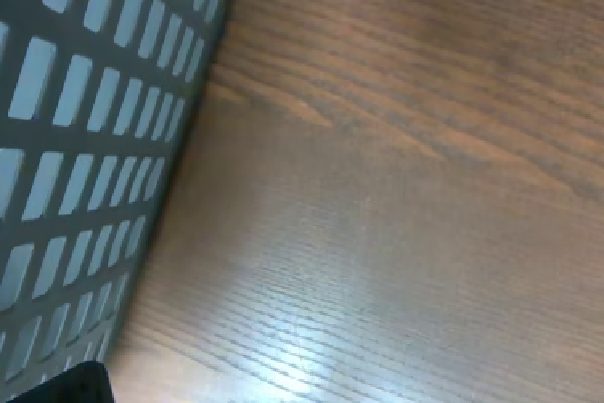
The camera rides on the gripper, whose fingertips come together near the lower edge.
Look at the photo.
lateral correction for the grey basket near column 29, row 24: 0.100 metres to the left
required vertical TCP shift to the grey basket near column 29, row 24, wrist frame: 0.053 metres up
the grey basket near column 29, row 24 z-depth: 0.159 metres
